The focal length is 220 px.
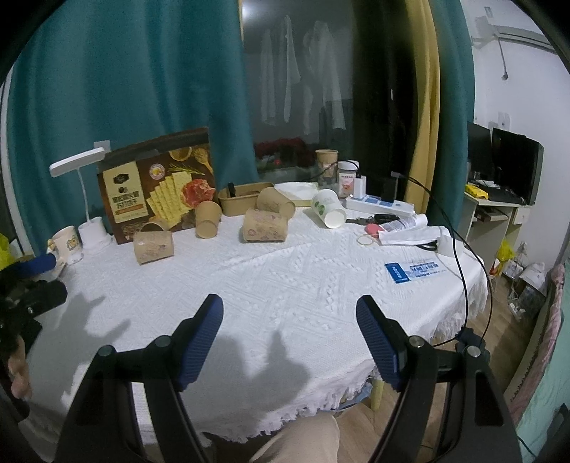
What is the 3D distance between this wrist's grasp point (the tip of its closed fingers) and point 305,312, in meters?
0.18

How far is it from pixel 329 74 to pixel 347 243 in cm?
127.3

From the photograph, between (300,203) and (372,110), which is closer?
(300,203)

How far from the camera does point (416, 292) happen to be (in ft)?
0.97

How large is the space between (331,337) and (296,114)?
1143mm

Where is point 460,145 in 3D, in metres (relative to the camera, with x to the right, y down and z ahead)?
(0.735, -0.395, 0.656)

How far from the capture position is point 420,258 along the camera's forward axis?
37.2 centimetres

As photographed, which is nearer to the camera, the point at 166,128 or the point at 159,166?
the point at 159,166

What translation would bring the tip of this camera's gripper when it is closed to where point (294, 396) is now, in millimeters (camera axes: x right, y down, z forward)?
(5, 134, 60)

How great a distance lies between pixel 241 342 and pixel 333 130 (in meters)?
1.35

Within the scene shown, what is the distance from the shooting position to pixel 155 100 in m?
0.46

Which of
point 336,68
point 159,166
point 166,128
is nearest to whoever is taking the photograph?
point 159,166

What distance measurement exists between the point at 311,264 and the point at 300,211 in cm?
23.8

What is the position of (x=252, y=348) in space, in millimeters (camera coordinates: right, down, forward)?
(-45, 136, 243)

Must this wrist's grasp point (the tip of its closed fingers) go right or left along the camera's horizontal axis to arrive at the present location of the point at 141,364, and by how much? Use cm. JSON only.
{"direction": "left", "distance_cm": 5.5}

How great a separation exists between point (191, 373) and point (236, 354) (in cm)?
19.0

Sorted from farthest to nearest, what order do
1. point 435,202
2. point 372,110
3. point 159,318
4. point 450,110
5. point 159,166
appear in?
point 372,110
point 435,202
point 450,110
point 159,166
point 159,318

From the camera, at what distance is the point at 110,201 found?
1.432 feet

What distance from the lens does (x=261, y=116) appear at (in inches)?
36.03

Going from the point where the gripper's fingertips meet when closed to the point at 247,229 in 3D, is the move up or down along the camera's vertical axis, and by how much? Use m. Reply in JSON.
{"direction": "up", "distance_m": 0.053}

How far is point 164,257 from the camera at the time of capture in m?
0.42

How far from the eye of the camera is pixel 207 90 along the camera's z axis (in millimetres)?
485

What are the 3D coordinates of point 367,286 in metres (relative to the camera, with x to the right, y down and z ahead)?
(0.125, 0.076, 0.325)

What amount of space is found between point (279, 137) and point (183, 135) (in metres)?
0.69

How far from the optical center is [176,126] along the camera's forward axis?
543mm

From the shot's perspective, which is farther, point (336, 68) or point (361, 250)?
point (336, 68)

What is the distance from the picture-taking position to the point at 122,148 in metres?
0.40
